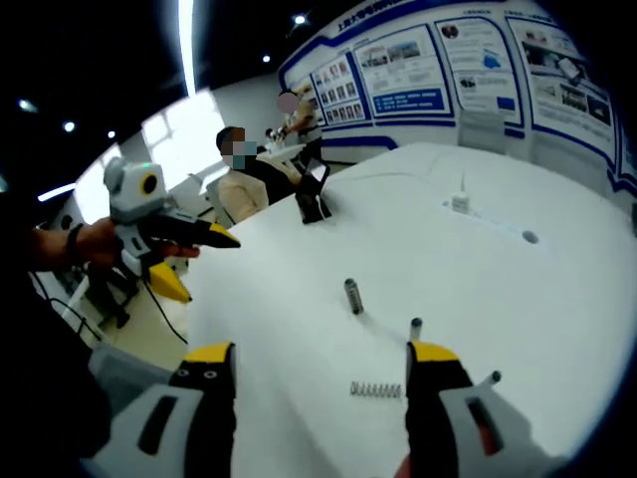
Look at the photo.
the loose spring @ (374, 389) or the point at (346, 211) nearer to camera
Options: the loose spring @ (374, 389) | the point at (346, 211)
the loose spring @ (374, 389)
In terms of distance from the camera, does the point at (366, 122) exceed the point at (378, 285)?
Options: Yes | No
Yes
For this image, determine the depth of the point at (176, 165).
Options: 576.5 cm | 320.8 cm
320.8 cm
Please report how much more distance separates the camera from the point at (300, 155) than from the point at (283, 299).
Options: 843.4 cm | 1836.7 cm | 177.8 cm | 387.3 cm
177.8 cm
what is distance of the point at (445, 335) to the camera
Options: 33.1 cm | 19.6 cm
19.6 cm
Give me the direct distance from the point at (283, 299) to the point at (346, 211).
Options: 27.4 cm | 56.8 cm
27.4 cm
